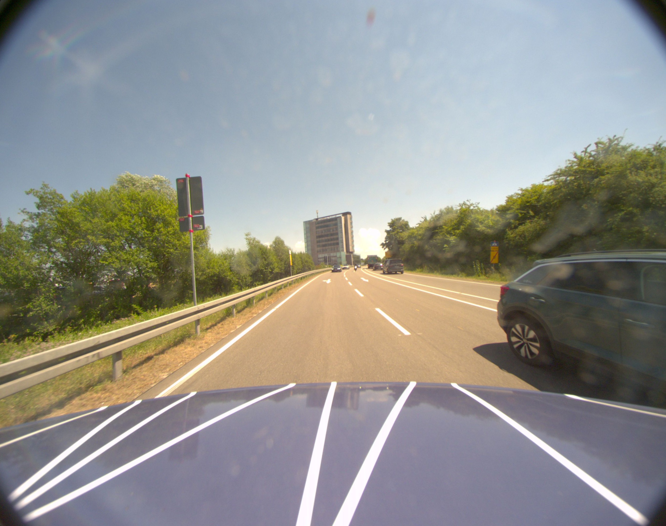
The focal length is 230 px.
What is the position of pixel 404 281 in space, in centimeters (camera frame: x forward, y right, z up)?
(1860, 555, -125)

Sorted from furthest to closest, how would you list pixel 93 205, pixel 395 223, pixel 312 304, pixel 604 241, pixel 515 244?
pixel 395 223 > pixel 515 244 > pixel 93 205 > pixel 604 241 > pixel 312 304

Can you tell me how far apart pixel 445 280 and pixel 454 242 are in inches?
409

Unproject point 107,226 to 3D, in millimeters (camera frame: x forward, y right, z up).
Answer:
(12231, -11867, 2041)

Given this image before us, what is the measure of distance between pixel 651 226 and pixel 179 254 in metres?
26.5

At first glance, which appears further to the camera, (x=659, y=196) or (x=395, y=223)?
(x=395, y=223)

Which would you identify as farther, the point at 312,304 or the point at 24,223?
the point at 24,223

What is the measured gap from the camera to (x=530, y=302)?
10.2 ft

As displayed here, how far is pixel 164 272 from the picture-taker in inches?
753

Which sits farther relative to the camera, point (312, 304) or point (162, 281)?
point (162, 281)

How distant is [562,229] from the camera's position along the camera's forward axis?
44.8 feet

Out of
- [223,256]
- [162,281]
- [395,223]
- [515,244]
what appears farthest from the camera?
[395,223]

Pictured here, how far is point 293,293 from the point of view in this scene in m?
13.9

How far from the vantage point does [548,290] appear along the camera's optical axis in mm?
3059

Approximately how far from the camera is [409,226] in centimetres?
5693

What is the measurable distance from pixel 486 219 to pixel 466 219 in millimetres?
6803

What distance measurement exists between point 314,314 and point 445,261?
85.5 ft

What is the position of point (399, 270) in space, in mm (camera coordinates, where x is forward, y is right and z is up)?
(27251, 7584, -607)

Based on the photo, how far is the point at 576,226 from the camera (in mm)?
13397

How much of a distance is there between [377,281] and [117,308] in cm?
2035

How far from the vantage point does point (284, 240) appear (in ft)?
171

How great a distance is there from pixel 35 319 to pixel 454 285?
18.6 meters

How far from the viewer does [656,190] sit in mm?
10466
